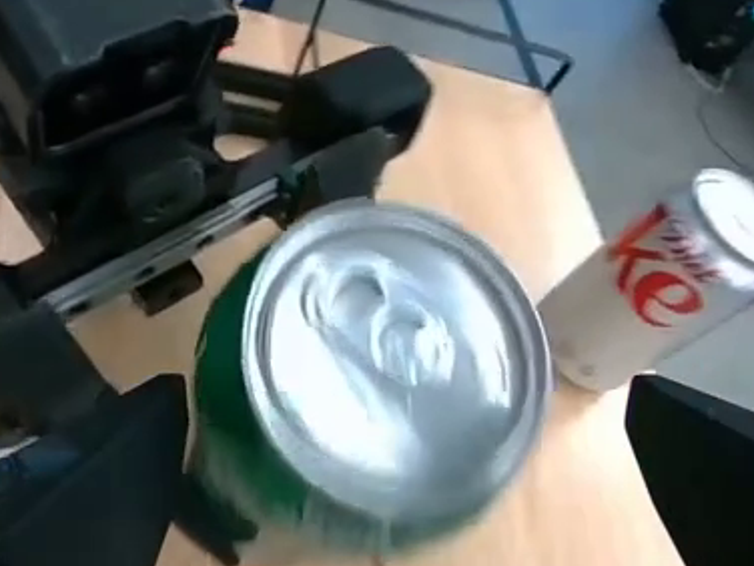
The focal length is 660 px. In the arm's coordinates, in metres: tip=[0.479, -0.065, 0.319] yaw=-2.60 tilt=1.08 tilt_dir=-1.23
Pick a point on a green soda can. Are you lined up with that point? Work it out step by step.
Green soda can: at (373, 366)
Spot straight below the gripper: (427, 408)
Offset right in the picture ≈ -0.011 m
Offset up in the picture ≈ 0.004 m
Picture right, in the arm's axes = (cos(yaw), sin(yaw)) = (cos(-2.60), sin(-2.60)) = (-0.857, -0.516)
Picture up, in the arm's axes = (-sin(yaw), cos(yaw)) = (0.516, -0.857)
Move = offset right × picture right + offset up × picture up = -0.011 × (-0.857, -0.516) + 0.004 × (0.516, -0.857) = (0.011, 0.002) m
Goal = tip + move = (0.479, -0.065) + (0.011, 0.002) = (0.490, -0.063) m
Length of the move = √(0.011² + 0.002²) = 0.011 m
Lined up (within 0.02 m)? 0.011 < 0.02, so yes
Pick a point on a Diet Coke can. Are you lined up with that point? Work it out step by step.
Diet Coke can: at (684, 269)
Spot straight below the gripper: (427, 408)
Offset right in the picture ≈ 0.159 m
Offset up in the picture ≈ 0.133 m
Picture right, in the arm's axes = (cos(yaw), sin(yaw)) = (cos(-2.60), sin(-2.60)) = (-0.857, -0.516)
Picture up, in the arm's axes = (-sin(yaw), cos(yaw)) = (0.516, -0.857)
Move = offset right × picture right + offset up × picture up = 0.159 × (-0.857, -0.516) + 0.133 × (0.516, -0.857) = (-0.068, -0.196) m
Goal = tip + move = (0.479, -0.065) + (-0.068, -0.196) = (0.411, -0.261) m
Length of the move = √((-0.068)² + (-0.196)²) = 0.207 m
Lined up (within 0.02 m)? 0.207 ≥ 0.02, so no
